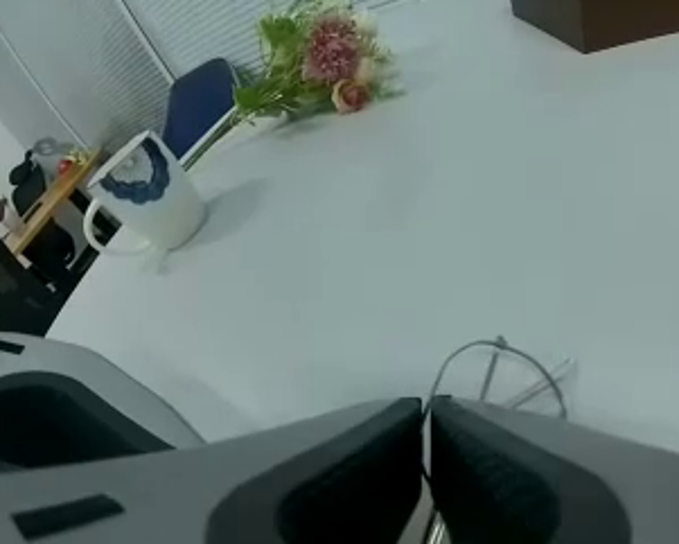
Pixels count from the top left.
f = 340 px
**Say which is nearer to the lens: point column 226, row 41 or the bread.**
Not in this picture

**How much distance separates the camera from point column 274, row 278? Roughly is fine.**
22 cm

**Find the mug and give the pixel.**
column 140, row 197

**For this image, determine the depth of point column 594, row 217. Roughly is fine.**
13 cm

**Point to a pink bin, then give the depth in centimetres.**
No pink bin visible

